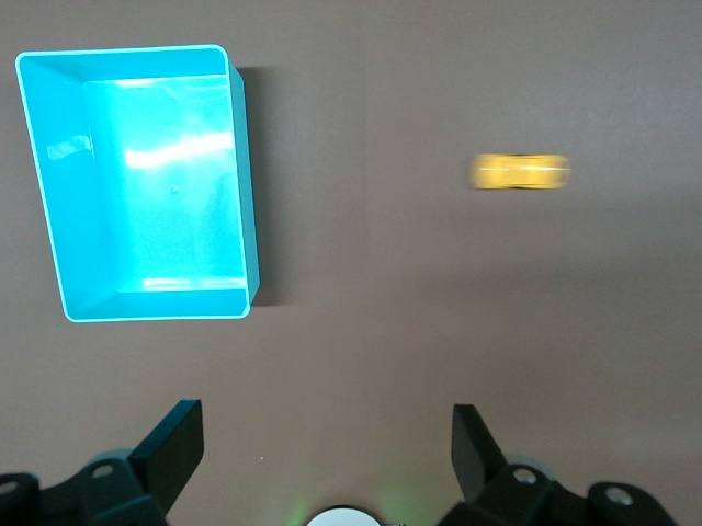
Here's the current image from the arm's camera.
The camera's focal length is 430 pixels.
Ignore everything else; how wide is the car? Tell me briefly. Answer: 47mm or so.
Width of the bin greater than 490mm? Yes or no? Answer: No.
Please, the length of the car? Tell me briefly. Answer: 140mm, roughly.
